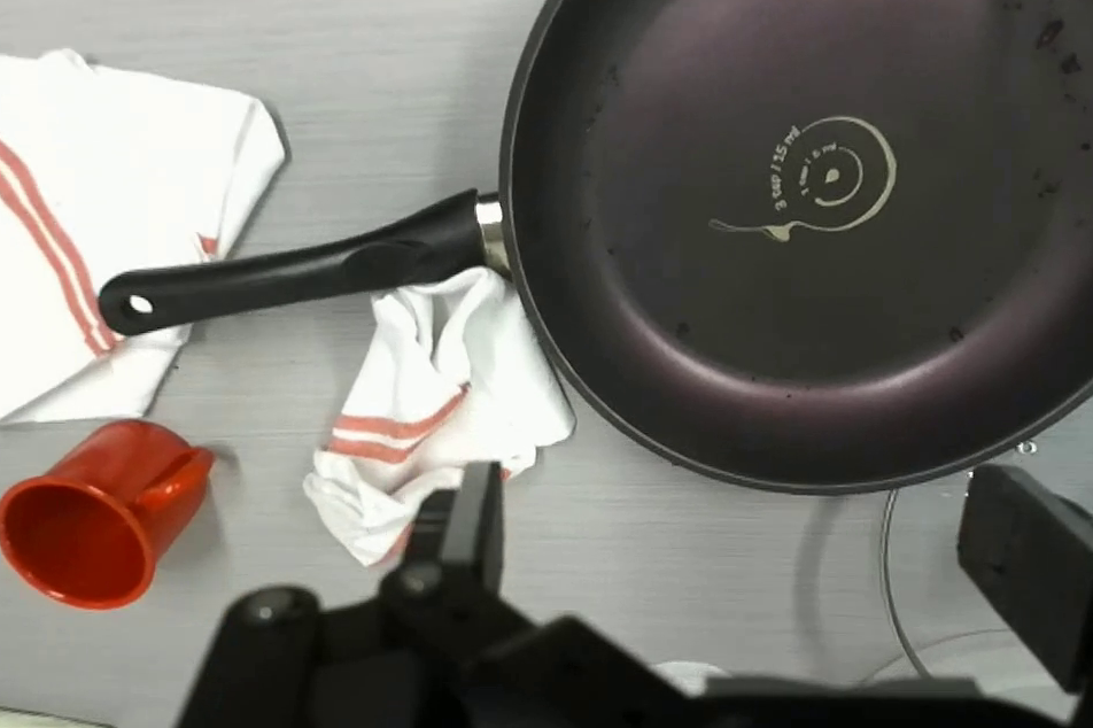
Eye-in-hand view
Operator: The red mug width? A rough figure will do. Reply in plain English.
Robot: Something like 76 mm.
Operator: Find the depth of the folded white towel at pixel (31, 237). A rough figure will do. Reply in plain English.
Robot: It's 474 mm away.
